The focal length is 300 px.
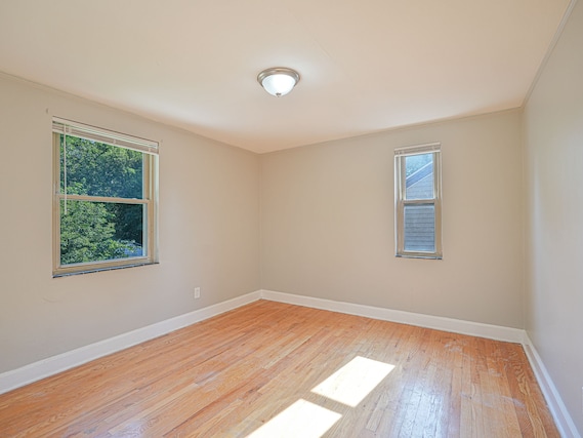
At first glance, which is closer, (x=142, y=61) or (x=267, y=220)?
(x=142, y=61)

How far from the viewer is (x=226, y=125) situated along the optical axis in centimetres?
347

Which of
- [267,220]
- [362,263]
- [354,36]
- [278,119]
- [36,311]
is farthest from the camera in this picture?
[267,220]

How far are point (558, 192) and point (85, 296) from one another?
3739 mm

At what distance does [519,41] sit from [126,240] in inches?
143

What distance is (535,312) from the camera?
266 cm

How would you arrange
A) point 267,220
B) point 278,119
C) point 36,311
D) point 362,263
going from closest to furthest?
1. point 36,311
2. point 278,119
3. point 362,263
4. point 267,220

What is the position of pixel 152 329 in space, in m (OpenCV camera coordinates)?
(-1.53, 1.21, 3.22)

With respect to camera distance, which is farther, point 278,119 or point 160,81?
point 278,119

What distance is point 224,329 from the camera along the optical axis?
3495 millimetres

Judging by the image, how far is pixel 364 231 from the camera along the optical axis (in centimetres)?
401

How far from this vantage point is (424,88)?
263cm

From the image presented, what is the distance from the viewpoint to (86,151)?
8.93ft

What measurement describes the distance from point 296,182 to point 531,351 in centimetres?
323

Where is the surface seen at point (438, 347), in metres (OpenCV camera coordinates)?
(1.46, 1.28, 3.07)

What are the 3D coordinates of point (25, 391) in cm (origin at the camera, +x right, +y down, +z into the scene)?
(-200, 129, 216)

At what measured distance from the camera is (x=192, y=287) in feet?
12.2

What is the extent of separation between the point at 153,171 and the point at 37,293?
156 cm

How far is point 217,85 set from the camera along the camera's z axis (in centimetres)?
246

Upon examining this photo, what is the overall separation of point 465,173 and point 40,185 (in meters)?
4.13

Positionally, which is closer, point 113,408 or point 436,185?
point 113,408

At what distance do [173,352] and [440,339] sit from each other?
276 centimetres

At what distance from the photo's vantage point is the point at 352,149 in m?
4.08
